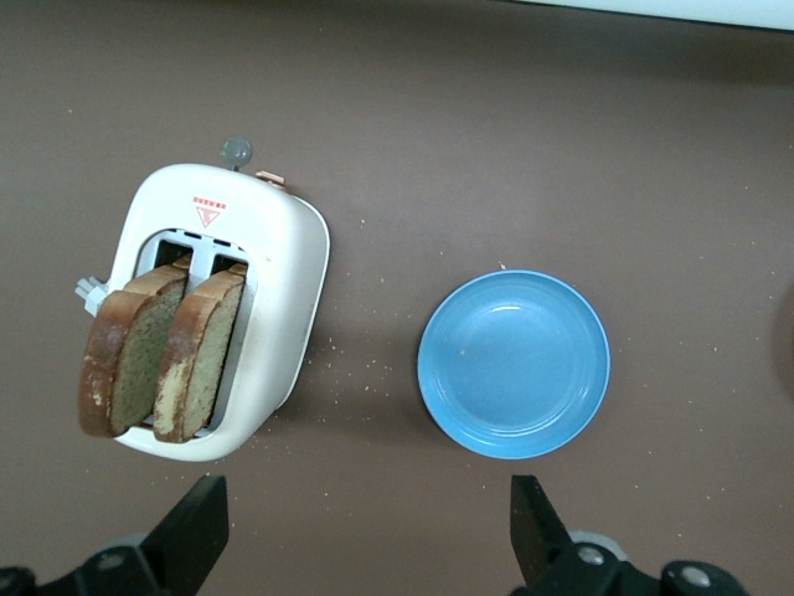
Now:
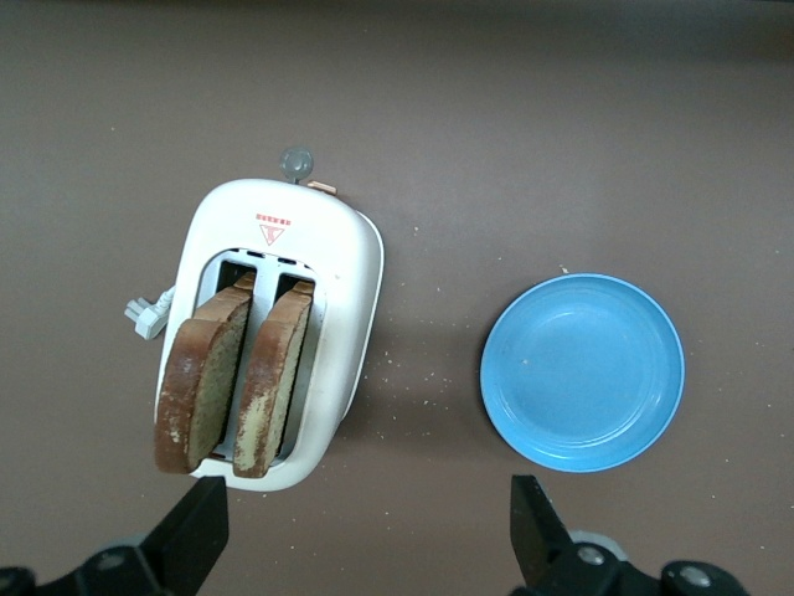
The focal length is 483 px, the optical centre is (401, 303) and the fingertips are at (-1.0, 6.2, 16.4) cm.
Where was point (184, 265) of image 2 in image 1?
[123, 242]
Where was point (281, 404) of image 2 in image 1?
[207, 376]
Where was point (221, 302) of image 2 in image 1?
[153, 277]
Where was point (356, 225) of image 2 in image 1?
[290, 211]
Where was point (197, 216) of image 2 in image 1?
[137, 197]
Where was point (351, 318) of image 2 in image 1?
[283, 299]
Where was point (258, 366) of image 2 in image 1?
[177, 335]
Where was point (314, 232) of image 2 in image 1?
[248, 216]
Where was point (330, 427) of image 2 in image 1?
[261, 403]
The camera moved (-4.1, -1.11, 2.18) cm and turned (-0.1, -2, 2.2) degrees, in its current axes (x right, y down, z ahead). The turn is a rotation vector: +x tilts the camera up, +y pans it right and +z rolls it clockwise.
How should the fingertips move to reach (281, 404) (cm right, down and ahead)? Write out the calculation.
In image 1: (207, 376)
Lens distortion: small
With the camera's turn undone = (207, 376) rotated by (0.1, 2, -2.2) degrees = (229, 381)
Parallax in x = 229 - 281 = -52 px
Pixels from centre = 229 - 401 = -172 px
Depth = (focal length * move right - pixels from centre * move ahead) / parallax = (483 * (-4.1) - (-172) * 2.18) / (-52) = (-1980.3 - (-374.96)) / (-52) = -1605.34 / (-52) = 30.9 cm
Right of the camera = (x - centre x) * depth / focal length = (281 - 401) * 30.9 / 483 = -7.7 cm
Down from the camera = (y - centre y) * depth / focal length = (404 - 303) * 30.9 / 483 = 6.5 cm
From the fingertips = (right, down, depth) - fingertips = (-7.7, 6.5, 30.9) - (-1.0, 6.2, 16.4) = (-6.7, 0.3, 14.5) cm
Would closing now pinch that exact spot? no
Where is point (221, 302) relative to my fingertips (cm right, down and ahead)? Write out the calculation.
In image 1: (153, 277)
Lens distortion: small
With the camera's turn undone = (153, 277) rotated by (0.1, 2, -2.2) degrees = (173, 286)
Parallax in x = 173 - 221 = -48 px
Pixels from centre = 173 - 401 = -228 px
Depth = (focal length * move right - pixels from centre * move ahead) / parallax = (483 * (-4.1) - (-228) * 2.18) / (-48) = (-1980.3 - (-497.04)) / (-48) = -1483.26 / (-48) = 30.9 cm
Right of the camera = (x - centre x) * depth / focal length = (221 - 401) * 30.9 / 483 = -11.5 cm
Down from the camera = (y - centre y) * depth / focal length = (302 - 303) * 30.9 / 483 = -0.1 cm
From the fingertips = (right, down, depth) - fingertips = (-11.5, -0.1, 30.9) - (-1.0, 6.2, 16.4) = (-10.5, -6.3, 14.5) cm
Would closing now pinch that exact spot? no
